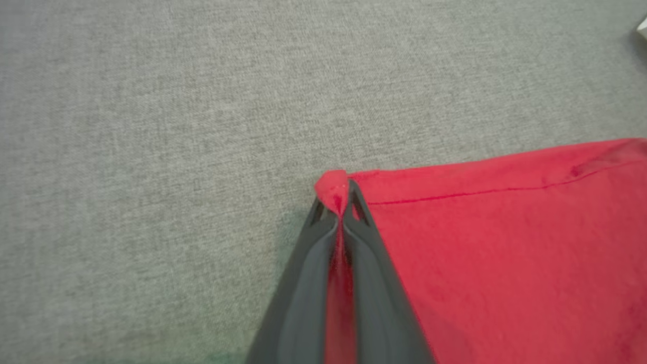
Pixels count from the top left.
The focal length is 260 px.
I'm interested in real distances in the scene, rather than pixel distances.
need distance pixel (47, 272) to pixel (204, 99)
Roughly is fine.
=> around 0.08 m
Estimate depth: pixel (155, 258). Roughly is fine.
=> around 0.09 m
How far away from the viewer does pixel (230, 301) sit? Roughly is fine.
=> around 0.09 m
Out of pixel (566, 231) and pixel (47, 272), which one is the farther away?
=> pixel (566, 231)
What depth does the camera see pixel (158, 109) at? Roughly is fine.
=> around 0.11 m
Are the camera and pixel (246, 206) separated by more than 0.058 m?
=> yes
